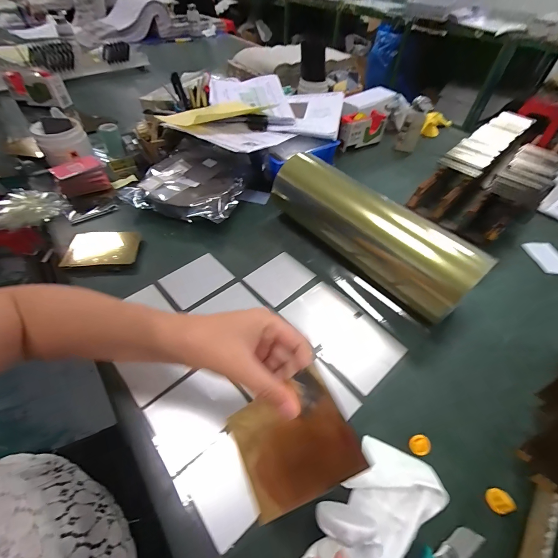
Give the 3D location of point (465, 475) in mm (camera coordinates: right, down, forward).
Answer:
(203, 214, 304)

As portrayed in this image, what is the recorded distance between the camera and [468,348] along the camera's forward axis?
0.400 m

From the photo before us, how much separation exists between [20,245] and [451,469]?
1.821 m

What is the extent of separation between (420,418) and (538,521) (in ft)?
0.391

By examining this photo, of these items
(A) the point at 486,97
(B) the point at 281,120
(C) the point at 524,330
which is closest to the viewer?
(C) the point at 524,330

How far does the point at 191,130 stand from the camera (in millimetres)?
563

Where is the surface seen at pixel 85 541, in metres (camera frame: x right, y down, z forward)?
(-0.211, 0.287, 0.305)

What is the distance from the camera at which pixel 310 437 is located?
0.396 meters

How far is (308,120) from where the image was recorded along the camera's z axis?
725 mm

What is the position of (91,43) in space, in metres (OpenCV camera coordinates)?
(-0.923, -1.159, 1.375)

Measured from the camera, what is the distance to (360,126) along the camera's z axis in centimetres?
74.1

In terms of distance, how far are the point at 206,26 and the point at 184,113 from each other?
140.4 centimetres

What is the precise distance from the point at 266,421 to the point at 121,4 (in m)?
2.170

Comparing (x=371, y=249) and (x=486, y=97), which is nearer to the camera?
(x=371, y=249)

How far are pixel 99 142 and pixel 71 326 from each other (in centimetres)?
62.6

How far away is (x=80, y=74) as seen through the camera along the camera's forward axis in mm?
1035

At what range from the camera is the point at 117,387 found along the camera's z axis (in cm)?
35.0

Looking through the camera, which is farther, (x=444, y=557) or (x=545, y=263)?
(x=545, y=263)

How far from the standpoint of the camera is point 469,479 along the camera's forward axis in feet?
0.991

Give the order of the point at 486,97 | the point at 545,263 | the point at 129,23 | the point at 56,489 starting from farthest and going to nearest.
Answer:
the point at 486,97
the point at 129,23
the point at 545,263
the point at 56,489

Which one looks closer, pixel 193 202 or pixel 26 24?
pixel 193 202

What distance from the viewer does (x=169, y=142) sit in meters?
0.658

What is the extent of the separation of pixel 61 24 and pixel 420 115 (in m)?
1.518
